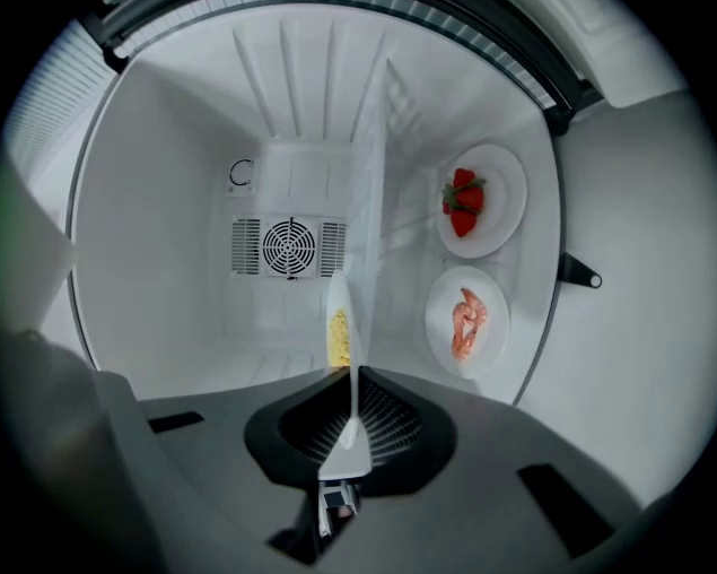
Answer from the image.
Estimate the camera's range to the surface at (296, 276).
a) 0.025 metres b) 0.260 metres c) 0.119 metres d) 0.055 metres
b) 0.260 metres
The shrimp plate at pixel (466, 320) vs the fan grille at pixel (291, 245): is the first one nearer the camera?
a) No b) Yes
b) Yes
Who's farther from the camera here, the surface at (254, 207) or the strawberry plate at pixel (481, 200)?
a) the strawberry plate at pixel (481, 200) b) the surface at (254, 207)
b) the surface at (254, 207)
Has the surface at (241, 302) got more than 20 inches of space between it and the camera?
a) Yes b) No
b) No
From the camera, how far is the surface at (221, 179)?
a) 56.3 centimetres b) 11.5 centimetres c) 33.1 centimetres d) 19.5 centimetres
d) 19.5 centimetres
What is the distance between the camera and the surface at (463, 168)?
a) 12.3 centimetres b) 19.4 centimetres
b) 19.4 centimetres
